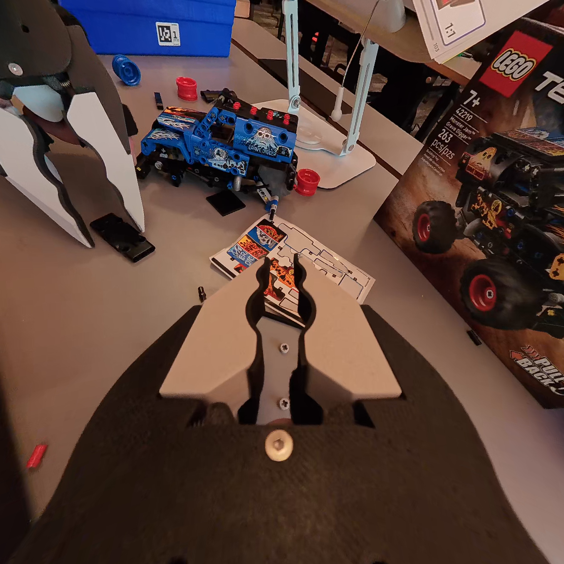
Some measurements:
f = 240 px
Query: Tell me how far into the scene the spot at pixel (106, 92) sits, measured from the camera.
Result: 17.0 cm
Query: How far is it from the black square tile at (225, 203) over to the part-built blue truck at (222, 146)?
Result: 6.1 cm
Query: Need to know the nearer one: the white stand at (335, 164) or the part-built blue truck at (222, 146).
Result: the part-built blue truck
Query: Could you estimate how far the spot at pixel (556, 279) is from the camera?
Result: 18.8 cm
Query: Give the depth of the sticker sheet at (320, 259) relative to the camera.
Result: 26.2 cm
